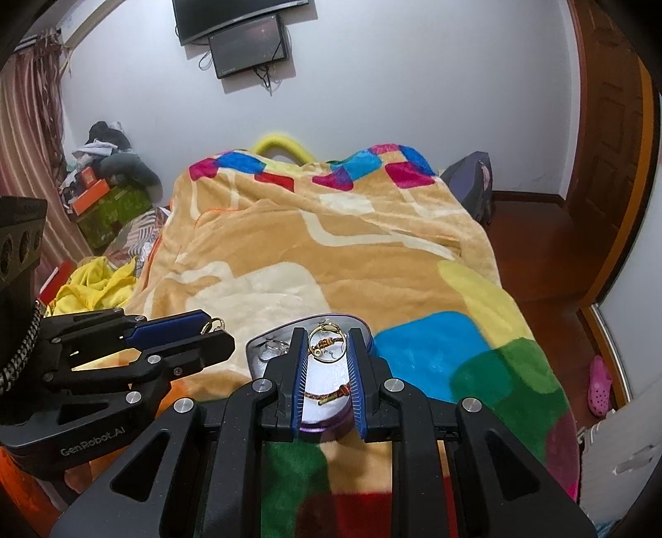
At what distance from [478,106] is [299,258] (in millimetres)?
1488

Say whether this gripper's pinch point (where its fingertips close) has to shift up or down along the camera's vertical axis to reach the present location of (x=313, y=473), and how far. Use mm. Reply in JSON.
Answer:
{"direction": "down", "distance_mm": 96}

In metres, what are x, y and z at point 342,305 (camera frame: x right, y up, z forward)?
(0.019, -0.031, 0.251)

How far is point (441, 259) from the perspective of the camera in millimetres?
285

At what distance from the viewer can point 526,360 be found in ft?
0.54

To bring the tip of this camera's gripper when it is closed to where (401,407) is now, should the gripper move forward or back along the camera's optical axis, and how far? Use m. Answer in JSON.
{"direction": "back", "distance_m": 0.062}

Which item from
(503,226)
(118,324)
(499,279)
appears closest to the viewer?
(118,324)

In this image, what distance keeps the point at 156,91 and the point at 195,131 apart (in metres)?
0.43

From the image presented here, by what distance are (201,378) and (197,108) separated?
156.1 cm

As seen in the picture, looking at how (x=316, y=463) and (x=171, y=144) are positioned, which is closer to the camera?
(x=316, y=463)

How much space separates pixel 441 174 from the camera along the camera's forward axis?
4.278 ft

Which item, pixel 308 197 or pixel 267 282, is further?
pixel 308 197

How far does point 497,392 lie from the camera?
5.91 inches

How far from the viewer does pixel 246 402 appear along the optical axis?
0.226 ft

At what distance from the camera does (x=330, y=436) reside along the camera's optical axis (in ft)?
0.48

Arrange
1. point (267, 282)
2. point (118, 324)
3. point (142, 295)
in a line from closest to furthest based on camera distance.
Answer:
1. point (118, 324)
2. point (267, 282)
3. point (142, 295)

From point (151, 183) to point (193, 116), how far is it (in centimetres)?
59.9

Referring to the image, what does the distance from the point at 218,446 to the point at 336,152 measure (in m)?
1.49

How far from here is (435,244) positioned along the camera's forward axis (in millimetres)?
360

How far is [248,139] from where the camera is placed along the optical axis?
4.263ft

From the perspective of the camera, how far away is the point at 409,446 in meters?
0.05

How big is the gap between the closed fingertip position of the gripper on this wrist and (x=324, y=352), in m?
0.07

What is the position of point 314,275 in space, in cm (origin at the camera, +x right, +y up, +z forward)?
(-1.0, -0.2, 29.2)

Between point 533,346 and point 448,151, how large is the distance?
1442mm

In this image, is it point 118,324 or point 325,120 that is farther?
point 325,120

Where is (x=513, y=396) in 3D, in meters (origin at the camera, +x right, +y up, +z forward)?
(0.152, -0.097, 0.144)

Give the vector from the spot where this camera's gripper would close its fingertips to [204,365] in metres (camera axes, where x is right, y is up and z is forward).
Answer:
(-0.063, -0.011, -0.011)
